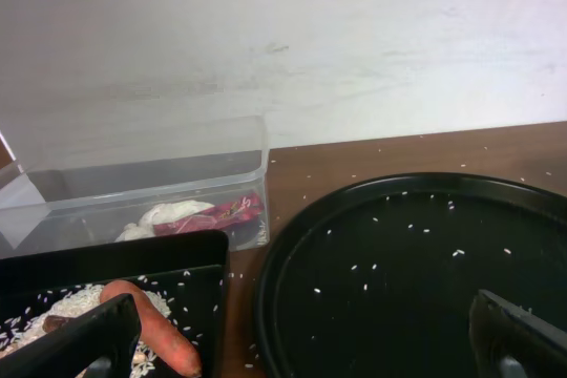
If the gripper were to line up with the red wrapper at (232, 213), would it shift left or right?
Easy: left.

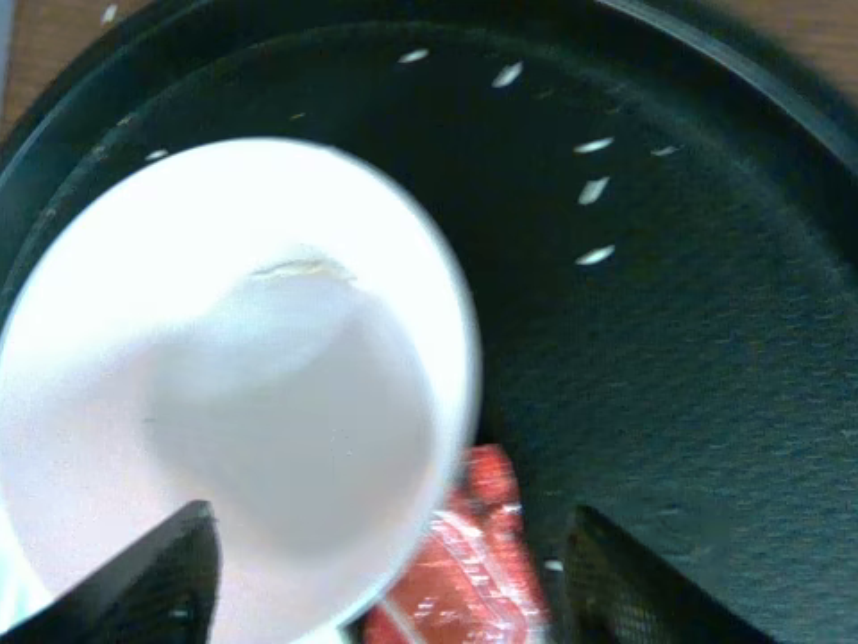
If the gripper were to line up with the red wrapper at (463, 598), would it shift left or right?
Easy: right.

